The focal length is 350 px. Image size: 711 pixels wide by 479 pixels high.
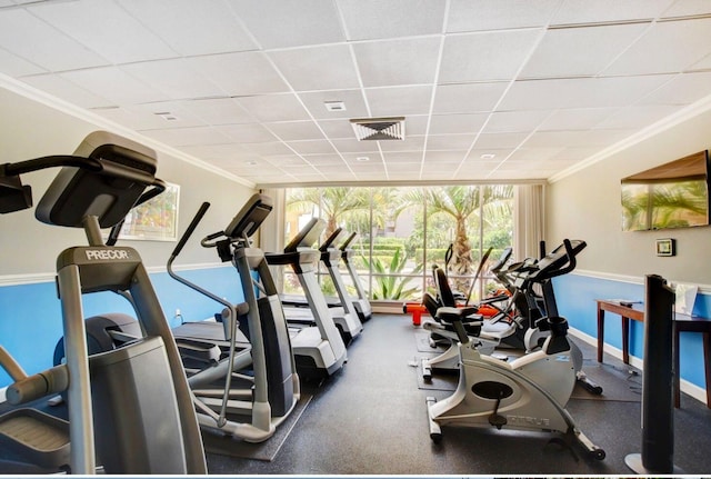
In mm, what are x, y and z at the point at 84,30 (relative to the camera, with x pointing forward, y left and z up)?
(2129, 1632, 1260)

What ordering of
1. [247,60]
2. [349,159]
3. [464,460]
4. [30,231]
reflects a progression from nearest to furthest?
[464,460] → [247,60] → [30,231] → [349,159]

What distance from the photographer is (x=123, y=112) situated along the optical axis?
339 centimetres

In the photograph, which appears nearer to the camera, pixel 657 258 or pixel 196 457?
pixel 196 457

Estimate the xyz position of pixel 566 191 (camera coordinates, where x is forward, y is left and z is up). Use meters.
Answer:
(5.62, -3.36, 0.76)

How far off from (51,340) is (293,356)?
2.18 m

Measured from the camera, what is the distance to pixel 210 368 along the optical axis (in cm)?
280

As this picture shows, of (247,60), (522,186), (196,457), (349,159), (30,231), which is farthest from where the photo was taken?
(522,186)

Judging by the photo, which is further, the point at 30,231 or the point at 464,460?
the point at 30,231

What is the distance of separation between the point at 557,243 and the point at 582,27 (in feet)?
15.1

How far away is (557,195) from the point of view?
236 inches

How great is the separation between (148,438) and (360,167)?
15.7 feet

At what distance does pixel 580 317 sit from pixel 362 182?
410cm

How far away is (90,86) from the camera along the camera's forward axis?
9.33ft

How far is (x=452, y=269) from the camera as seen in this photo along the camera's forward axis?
686 centimetres

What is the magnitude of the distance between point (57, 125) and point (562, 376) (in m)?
4.57

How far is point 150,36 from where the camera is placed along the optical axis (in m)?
2.18

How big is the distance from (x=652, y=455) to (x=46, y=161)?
3089 mm

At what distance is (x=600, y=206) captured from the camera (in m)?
4.57

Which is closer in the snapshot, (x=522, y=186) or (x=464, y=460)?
(x=464, y=460)

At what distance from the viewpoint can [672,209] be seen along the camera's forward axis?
3.29 meters

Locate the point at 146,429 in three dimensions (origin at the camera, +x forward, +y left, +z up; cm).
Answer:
(125, 74, -67)

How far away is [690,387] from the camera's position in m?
3.04
